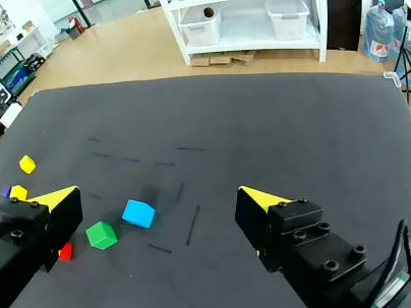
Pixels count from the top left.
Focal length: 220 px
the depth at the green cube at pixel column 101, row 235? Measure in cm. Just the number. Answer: 26.1
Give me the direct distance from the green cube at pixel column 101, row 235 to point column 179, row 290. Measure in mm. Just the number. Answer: 129
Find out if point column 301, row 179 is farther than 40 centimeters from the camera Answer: No.
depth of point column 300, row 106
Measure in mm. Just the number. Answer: 333
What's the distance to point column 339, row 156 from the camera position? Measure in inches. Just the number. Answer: 10.7
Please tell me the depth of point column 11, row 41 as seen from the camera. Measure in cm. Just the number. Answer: 264.0
